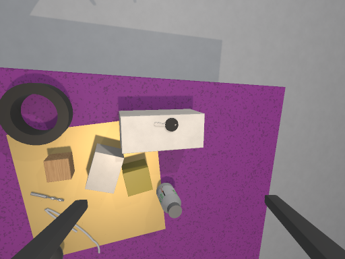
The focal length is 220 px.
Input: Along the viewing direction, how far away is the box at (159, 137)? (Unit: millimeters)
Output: 424 millimeters
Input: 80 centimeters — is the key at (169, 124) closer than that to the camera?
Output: yes
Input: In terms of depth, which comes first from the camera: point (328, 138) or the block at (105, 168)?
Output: the block at (105, 168)
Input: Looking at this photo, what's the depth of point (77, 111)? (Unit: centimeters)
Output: 45.6 centimeters
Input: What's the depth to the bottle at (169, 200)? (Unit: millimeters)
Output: 475 millimeters
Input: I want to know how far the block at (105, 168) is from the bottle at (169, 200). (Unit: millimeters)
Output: 155 millimeters
